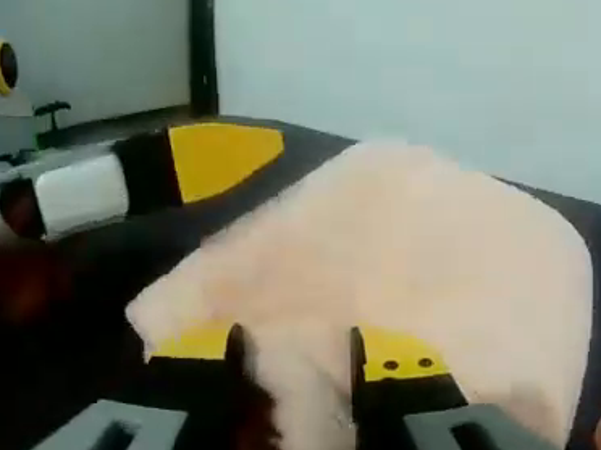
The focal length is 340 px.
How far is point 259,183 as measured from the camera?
0.36 m

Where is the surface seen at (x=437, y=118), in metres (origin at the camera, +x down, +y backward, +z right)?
(-0.143, -0.430, 0.191)

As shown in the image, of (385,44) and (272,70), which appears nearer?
(385,44)

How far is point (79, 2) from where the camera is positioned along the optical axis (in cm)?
47.6

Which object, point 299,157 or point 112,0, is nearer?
point 299,157

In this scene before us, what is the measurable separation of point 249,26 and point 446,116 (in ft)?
1.47

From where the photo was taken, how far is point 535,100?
322mm

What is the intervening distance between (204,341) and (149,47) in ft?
2.53

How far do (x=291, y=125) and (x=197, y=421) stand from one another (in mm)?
601

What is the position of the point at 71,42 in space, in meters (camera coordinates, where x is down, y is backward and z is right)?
(-0.351, -0.508, -0.477)

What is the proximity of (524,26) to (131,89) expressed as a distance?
30.08 inches

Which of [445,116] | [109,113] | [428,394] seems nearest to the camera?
[428,394]

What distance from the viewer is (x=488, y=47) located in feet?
1.10

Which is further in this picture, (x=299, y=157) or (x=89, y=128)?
(x=89, y=128)

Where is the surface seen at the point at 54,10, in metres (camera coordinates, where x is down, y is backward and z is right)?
(-0.399, -0.443, -0.500)

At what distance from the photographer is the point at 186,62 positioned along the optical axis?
2.420 feet

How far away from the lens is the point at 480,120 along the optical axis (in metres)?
0.39

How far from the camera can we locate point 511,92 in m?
0.34

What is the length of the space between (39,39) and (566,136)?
2.927 ft

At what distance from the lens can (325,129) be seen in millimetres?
582

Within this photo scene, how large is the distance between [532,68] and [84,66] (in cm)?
79.5

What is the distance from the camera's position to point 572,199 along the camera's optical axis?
31.9cm

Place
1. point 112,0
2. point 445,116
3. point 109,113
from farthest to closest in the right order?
point 109,113 → point 112,0 → point 445,116
